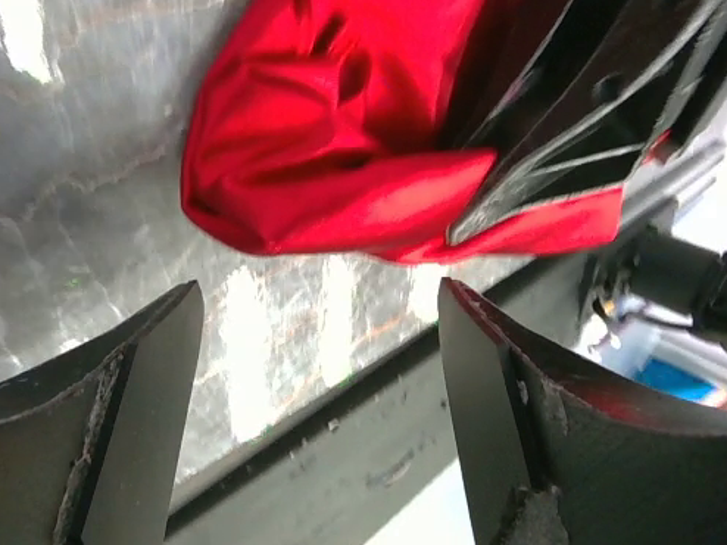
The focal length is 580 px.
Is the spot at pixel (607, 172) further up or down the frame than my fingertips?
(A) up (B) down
(A)
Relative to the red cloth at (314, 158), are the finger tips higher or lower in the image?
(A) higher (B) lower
(B)
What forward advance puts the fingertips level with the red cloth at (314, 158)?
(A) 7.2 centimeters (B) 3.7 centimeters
(B)
